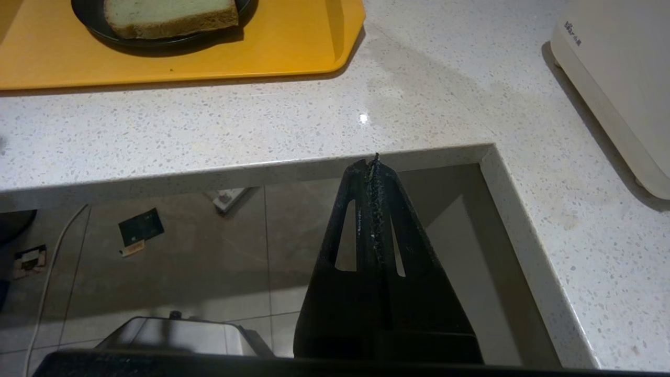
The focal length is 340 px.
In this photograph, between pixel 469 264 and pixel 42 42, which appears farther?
pixel 469 264

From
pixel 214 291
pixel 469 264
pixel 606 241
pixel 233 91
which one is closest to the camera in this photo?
pixel 606 241

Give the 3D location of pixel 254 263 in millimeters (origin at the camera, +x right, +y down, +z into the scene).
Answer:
(-273, 250, 1142)

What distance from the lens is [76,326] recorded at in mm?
1021

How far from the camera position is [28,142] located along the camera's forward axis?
30.2 centimetres

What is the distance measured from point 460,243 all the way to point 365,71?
0.912ft

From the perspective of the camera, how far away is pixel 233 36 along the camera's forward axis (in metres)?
0.388

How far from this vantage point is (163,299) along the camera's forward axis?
107.1cm

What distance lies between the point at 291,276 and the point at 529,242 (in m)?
0.916

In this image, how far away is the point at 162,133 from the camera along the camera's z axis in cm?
31.8

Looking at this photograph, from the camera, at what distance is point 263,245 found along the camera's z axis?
1173 mm

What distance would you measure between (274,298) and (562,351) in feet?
3.039

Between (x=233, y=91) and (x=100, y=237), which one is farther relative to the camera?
(x=100, y=237)

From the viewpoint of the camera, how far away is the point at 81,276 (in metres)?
1.096

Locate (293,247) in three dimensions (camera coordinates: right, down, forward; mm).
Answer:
(-143, 204, 1174)

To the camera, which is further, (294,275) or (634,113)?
(294,275)

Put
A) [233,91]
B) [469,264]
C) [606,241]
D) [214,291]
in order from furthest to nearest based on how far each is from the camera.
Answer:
[214,291] → [469,264] → [233,91] → [606,241]

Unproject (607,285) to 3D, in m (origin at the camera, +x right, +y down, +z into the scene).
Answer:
(0.222, 0.078, 0.269)

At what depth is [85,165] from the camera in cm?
29.5

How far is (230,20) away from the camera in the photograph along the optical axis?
0.359 meters

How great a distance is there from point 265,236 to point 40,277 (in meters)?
0.733

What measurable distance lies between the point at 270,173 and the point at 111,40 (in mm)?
229

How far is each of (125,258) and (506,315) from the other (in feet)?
3.867
